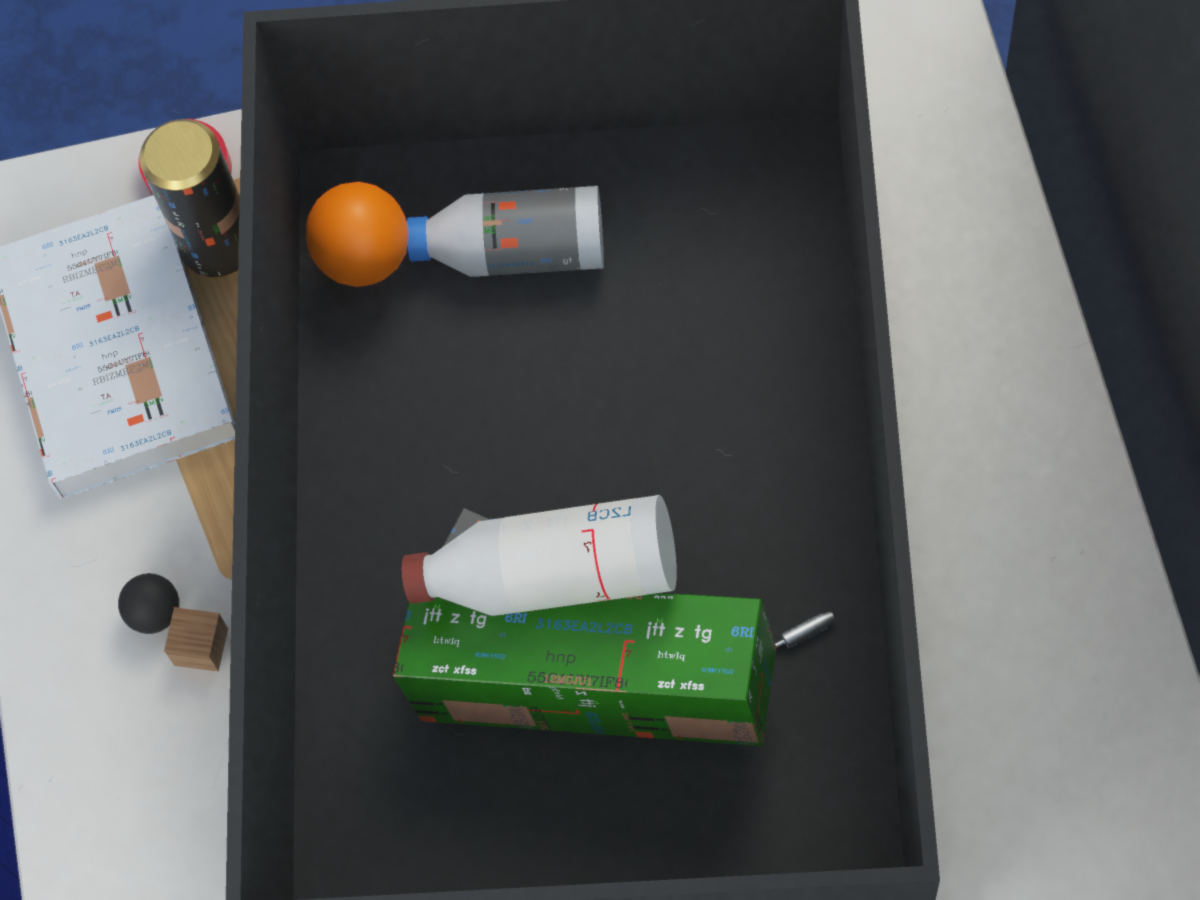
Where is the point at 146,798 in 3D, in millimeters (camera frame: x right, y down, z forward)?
(-291, 224, 1651)

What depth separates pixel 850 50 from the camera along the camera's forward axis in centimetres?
163.9

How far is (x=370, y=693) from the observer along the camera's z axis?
1.666m

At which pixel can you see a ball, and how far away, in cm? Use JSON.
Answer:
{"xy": [148, 603], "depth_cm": 166.3}

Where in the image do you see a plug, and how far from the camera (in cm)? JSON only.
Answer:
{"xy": [806, 630], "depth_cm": 165.2}

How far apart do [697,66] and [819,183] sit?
12.3 centimetres

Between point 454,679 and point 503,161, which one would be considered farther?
point 503,161

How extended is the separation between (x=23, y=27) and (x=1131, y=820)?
1.854 meters

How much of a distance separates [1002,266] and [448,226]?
1.246 feet

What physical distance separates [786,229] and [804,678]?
0.326 metres

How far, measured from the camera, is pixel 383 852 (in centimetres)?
162.3

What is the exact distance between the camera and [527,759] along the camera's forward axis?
1641 millimetres

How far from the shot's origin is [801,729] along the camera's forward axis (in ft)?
5.370

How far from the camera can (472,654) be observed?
156.9 cm

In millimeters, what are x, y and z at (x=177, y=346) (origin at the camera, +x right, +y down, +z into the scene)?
(-287, -70, 1746)

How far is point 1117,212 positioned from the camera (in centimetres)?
178.6

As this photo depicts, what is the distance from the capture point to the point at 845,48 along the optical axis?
1685mm

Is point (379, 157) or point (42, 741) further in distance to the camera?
point (379, 157)
